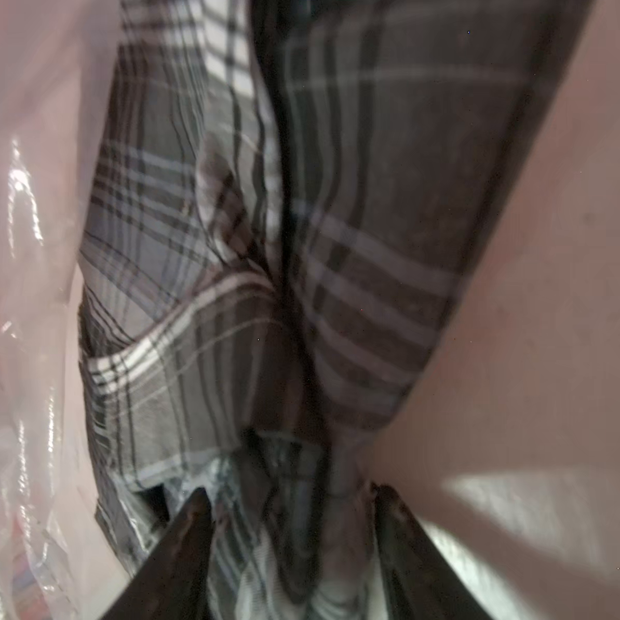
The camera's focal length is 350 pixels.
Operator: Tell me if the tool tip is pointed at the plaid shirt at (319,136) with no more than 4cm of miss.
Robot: No
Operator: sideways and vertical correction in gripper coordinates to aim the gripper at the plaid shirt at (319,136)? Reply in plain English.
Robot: Aligning the claw with the plaid shirt at (319,136) in the end effector's frame takes 5mm right and 85mm up.
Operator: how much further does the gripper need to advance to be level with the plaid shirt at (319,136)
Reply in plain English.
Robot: The remaining forward travel before the fingers are even with the plaid shirt at (319,136) is 22mm.
